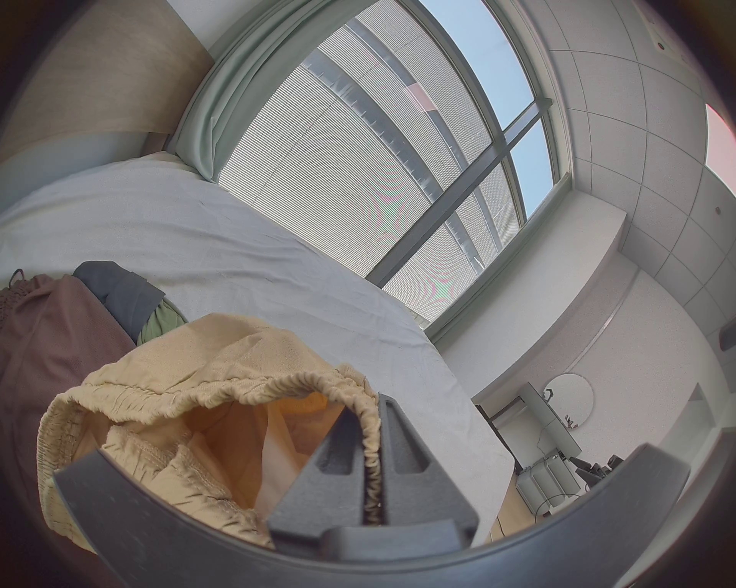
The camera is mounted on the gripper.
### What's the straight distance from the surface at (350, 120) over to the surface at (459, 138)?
It's about 85.5 centimetres.

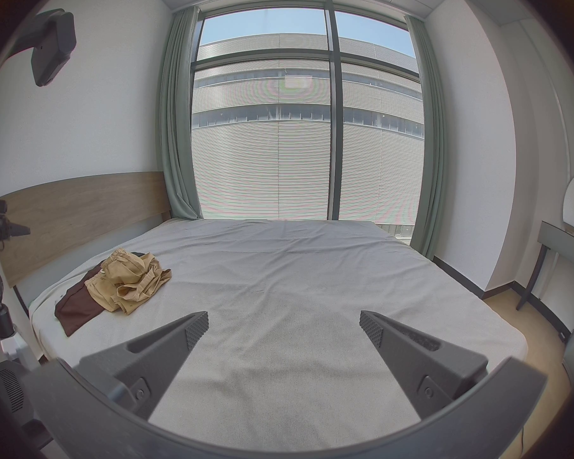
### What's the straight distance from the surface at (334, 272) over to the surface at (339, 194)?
It's about 95.8 centimetres.

